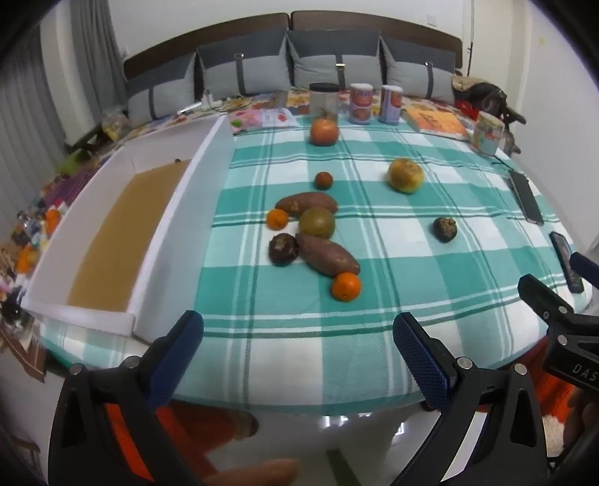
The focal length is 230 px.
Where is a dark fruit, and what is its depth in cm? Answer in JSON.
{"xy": [283, 248], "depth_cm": 28.7}
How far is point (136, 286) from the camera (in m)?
0.17
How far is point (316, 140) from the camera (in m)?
0.48
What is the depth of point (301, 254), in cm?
29.3
